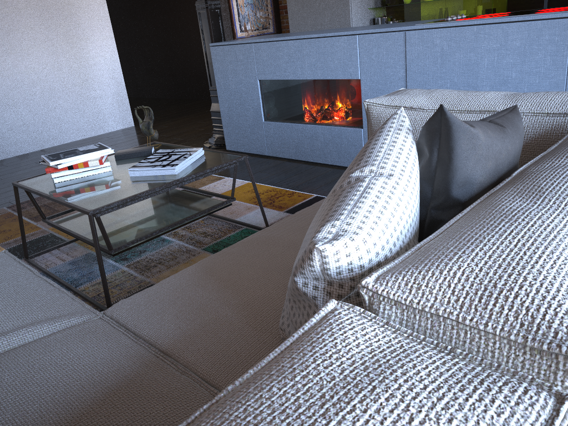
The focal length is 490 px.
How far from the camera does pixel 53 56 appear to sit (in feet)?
16.2

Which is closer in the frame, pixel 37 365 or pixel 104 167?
pixel 37 365

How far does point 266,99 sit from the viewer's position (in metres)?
3.53

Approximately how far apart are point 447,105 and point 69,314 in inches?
49.9

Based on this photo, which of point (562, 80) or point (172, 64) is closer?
point (562, 80)

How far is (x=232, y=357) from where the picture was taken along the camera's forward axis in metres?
0.92

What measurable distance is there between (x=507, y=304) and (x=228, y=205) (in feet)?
5.95

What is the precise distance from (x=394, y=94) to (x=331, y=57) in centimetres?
130

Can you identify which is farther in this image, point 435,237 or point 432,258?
point 435,237

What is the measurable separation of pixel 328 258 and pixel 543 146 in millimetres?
1014

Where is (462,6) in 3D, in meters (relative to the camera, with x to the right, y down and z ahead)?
(1.78, -2.09, 4.91)

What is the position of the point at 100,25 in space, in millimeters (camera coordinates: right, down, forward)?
(-1942, -2023, 5211)

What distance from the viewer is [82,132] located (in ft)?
17.3

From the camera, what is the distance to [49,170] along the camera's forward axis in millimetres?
2114

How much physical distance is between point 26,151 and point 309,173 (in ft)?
10.6

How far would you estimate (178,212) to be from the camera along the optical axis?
223 centimetres

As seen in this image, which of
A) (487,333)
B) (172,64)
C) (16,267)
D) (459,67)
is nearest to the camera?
(487,333)

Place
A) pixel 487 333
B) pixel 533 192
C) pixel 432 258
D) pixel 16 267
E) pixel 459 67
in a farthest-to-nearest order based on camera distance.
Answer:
pixel 459 67
pixel 16 267
pixel 533 192
pixel 432 258
pixel 487 333

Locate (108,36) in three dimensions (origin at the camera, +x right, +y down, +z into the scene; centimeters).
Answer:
(-189, -194, 530)

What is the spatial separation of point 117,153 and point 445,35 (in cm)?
173

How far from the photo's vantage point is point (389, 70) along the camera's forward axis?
275 cm

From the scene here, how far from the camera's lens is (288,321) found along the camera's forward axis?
0.87m

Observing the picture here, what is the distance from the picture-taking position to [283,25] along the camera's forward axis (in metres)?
7.05
